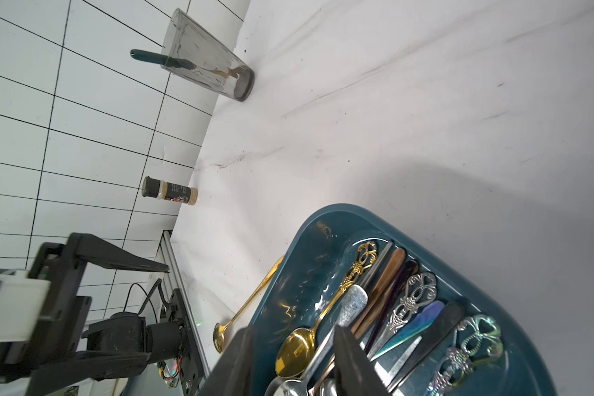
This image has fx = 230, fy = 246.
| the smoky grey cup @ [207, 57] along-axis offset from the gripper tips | 37cm |
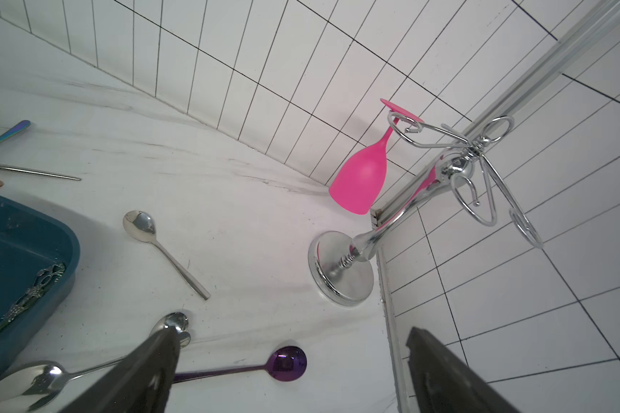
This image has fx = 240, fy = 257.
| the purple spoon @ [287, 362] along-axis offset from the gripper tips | 14cm |
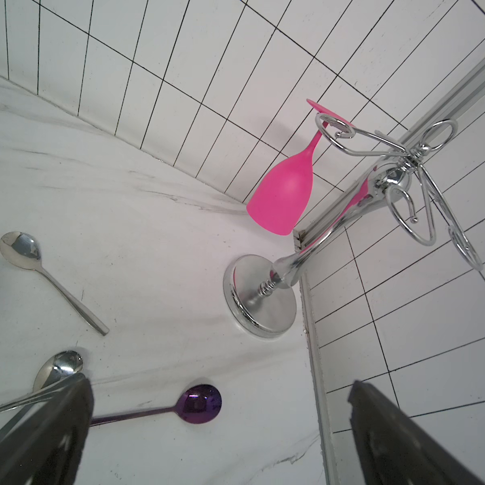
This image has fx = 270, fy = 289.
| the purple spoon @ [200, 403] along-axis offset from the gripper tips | 15cm |
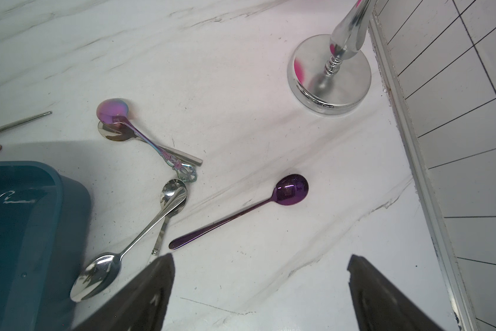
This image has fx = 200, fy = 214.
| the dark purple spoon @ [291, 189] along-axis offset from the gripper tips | 17cm |
